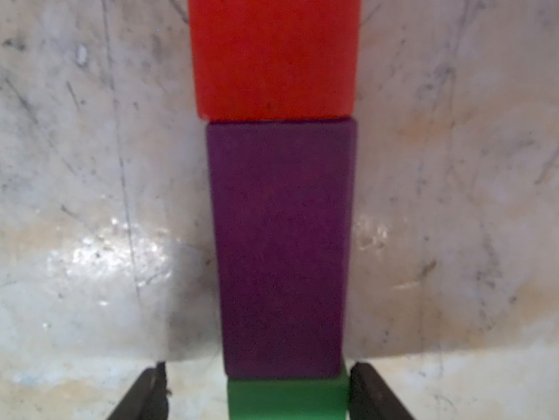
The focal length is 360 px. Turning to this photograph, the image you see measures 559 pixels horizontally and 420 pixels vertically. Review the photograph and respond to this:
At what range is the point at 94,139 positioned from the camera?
3.23 inches

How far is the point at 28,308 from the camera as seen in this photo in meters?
0.098

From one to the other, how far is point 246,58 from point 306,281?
0.151ft

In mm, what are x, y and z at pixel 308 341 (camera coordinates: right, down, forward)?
(7, 29, 89)

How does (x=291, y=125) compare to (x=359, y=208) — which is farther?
(x=359, y=208)

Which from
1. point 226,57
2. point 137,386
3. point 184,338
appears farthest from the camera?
point 184,338

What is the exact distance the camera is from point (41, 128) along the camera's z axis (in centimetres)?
8.0

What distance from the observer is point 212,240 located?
0.094 metres

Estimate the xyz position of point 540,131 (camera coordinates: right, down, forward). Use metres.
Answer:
(0.060, -0.017, 0.089)

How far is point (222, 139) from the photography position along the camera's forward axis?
6.9 centimetres

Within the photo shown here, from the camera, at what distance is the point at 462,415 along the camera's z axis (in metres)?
0.123

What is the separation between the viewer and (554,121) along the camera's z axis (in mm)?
88

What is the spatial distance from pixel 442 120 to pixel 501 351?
6.9 cm

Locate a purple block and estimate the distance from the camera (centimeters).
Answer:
(282, 245), 8.0 centimeters

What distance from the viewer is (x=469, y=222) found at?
0.317ft

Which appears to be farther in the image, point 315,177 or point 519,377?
point 519,377

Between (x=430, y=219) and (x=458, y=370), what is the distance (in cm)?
4.9
